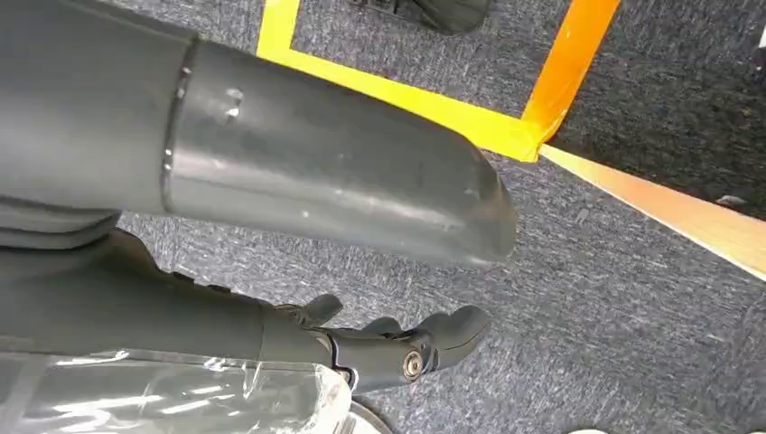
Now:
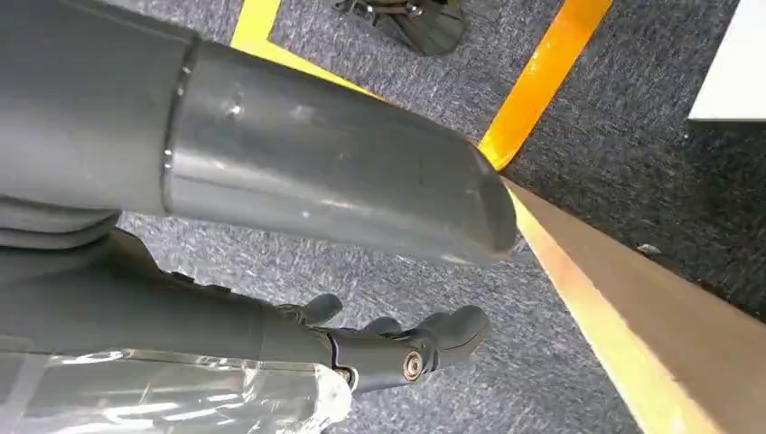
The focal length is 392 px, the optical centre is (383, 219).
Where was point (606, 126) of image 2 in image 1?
[661, 73]
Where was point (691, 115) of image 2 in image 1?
[761, 43]
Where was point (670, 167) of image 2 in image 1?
[744, 106]
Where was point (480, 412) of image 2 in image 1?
[560, 400]
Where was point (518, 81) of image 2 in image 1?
[555, 44]
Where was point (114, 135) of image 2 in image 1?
moved
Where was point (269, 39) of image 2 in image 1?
[292, 47]
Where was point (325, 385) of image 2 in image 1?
moved
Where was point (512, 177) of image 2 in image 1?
[563, 146]
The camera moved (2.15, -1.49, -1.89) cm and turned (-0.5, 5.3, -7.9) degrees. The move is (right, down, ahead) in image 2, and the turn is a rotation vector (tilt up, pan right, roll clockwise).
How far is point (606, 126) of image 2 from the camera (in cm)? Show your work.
Same point in image 1: (661, 73)
Lens distortion: small
With the camera's turn undone = (661, 73) rotated by (0.5, -5.3, 7.9) degrees = (627, 113)
Parallax in x = 627 - 606 = 21 px
Pixels from centre = 627 - 383 = 244 px
Depth = (focal length * move right - pixels from centre * move ahead) / parallax = (392 * 2.15 - 244 * (-1.89)) / 21 = (842.8 - (-461.16)) / 21 = 1303.96 / 21 = 62.1 cm
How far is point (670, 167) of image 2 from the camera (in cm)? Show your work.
Same point in image 1: (744, 106)
Lens distortion: small
With the camera's turn undone = (744, 106) rotated by (0.5, -5.3, 7.9) degrees = (694, 156)
Parallax in x = 694 - 670 = 24 px
Pixels from centre = 694 - 383 = 311 px
Depth = (focal length * move right - pixels from centre * move ahead) / parallax = (392 * 2.15 - 311 * (-1.89)) / 24 = (842.8 - (-587.79)) / 24 = 1430.59 / 24 = 59.6 cm
